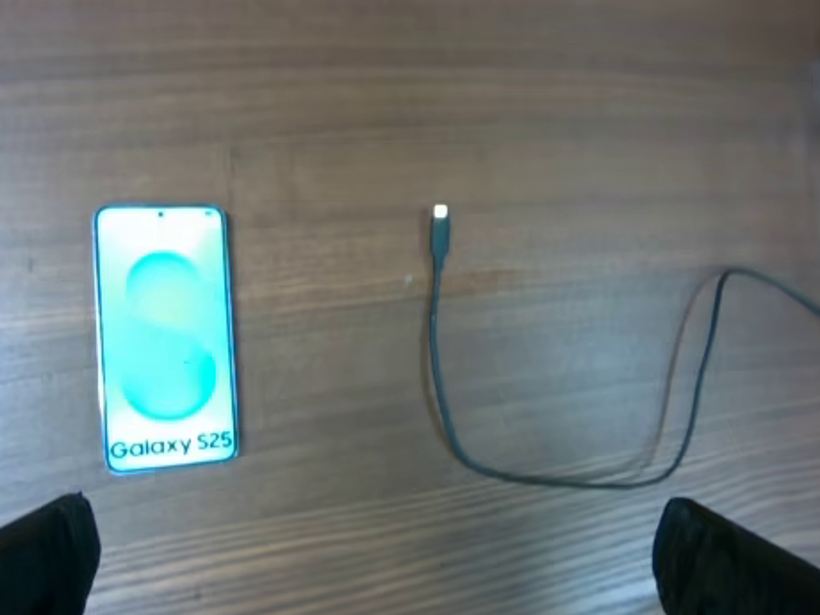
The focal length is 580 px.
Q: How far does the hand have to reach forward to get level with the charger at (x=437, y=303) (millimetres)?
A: 273 millimetres along the approach axis.
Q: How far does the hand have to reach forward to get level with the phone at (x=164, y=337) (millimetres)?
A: 211 millimetres along the approach axis.
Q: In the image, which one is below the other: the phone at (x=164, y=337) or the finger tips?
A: In the image, the finger tips are below the phone at (x=164, y=337).
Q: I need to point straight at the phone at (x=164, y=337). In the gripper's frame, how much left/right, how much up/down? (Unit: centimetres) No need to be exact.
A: In the gripper's frame, pointing the fingers straight at the phone at (x=164, y=337) calls for a shift of 12 centimetres left and 8 centimetres down.
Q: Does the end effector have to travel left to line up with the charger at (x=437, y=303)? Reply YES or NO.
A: NO
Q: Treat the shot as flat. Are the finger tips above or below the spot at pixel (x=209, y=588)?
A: The finger tips appear above the spot at pixel (x=209, y=588) in the shot.
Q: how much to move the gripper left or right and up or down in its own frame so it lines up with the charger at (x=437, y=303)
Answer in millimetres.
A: The gripper should go 35 millimetres right and 83 millimetres down.
